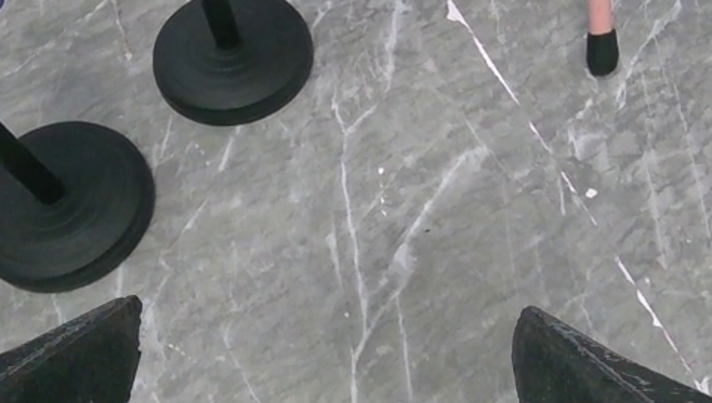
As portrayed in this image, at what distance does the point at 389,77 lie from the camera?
0.44m

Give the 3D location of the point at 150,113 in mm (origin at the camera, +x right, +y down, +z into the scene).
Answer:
(-139, -59, 436)

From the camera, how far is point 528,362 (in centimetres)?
13.3

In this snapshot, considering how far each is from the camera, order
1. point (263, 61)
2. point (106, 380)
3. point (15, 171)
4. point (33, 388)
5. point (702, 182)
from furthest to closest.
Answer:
point (263, 61)
point (702, 182)
point (15, 171)
point (106, 380)
point (33, 388)

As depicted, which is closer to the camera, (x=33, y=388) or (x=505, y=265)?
(x=33, y=388)

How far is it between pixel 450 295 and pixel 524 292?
0.04 m

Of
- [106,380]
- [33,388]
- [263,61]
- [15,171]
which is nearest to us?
[33,388]

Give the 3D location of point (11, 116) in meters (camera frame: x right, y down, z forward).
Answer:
(-0.238, -0.059, 0.442)

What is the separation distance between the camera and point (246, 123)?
1.400ft

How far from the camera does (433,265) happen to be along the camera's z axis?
373 mm

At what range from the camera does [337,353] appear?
0.35 m

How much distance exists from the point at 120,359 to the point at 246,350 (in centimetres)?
22.8

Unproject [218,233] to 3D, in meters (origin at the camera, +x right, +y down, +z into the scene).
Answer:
(-0.084, 0.020, 0.391)

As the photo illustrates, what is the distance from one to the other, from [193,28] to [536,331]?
374 mm

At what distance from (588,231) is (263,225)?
0.636ft

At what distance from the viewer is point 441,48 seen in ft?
1.46

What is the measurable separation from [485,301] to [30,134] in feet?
1.00

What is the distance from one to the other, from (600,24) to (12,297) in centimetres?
39.8

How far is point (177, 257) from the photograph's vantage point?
0.39 metres

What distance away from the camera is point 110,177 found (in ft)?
1.29

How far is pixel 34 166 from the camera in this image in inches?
14.34

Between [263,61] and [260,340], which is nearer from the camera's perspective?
[260,340]

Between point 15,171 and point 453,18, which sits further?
point 453,18
